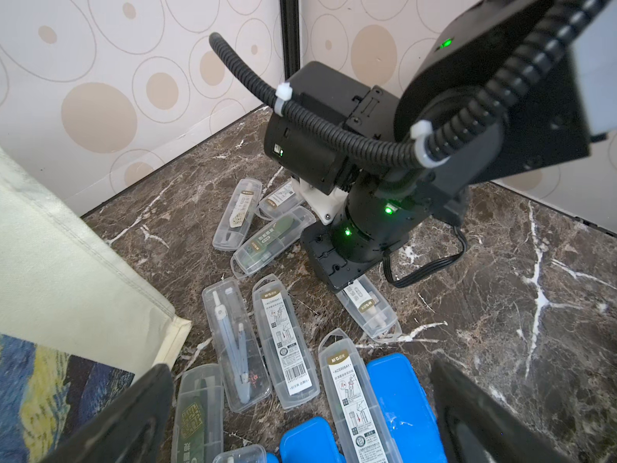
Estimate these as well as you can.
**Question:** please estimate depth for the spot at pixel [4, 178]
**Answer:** 11.3 cm

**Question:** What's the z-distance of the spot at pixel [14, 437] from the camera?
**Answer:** 13.9 cm

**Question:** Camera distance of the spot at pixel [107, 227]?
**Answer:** 40.5 cm

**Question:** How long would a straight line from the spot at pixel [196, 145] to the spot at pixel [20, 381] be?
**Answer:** 47.7 cm

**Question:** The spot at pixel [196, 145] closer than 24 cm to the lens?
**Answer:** no

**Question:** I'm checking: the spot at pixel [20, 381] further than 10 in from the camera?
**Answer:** no

